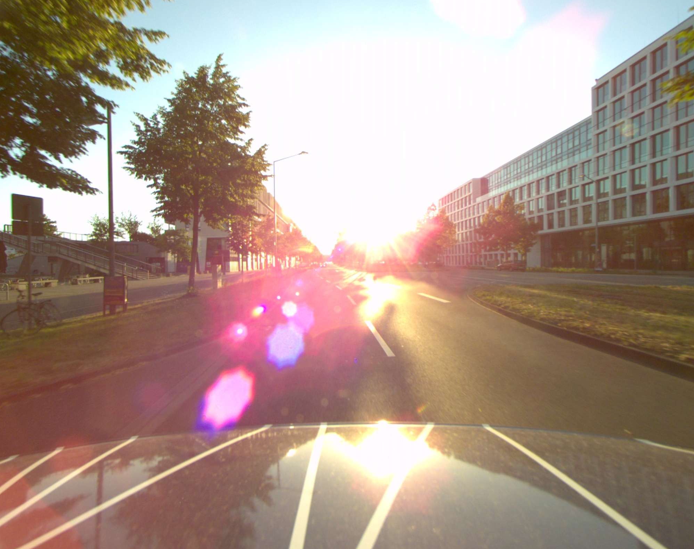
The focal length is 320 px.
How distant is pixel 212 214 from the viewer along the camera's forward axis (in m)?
12.8

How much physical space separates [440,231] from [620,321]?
4570cm

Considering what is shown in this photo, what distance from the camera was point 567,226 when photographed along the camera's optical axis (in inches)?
2202

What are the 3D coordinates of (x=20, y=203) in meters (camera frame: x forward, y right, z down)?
(6.66, -7.52, -1.63)

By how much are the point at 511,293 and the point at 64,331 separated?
1410 cm

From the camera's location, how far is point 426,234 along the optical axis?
52307 millimetres

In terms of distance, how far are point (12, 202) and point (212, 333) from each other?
5.43m

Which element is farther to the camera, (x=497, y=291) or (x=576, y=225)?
(x=576, y=225)

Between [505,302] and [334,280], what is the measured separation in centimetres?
1711

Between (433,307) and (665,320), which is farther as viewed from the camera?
(433,307)

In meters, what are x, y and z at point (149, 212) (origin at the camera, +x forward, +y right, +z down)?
(13.29, -8.78, -2.73)

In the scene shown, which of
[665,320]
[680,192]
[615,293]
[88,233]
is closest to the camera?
[665,320]

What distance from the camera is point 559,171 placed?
188 ft

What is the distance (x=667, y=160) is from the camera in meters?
39.8

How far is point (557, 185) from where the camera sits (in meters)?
57.8

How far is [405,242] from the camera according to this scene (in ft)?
230

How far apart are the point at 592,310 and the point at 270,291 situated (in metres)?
12.1

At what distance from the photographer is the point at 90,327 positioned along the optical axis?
25.9ft

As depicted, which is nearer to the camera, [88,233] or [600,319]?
[600,319]

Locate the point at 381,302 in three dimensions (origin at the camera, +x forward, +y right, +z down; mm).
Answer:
(12412, 1288, 1062)

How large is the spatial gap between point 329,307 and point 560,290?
32.7ft

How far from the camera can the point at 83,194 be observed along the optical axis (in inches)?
264

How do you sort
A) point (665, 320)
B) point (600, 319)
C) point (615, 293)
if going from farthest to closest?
point (615, 293) → point (665, 320) → point (600, 319)
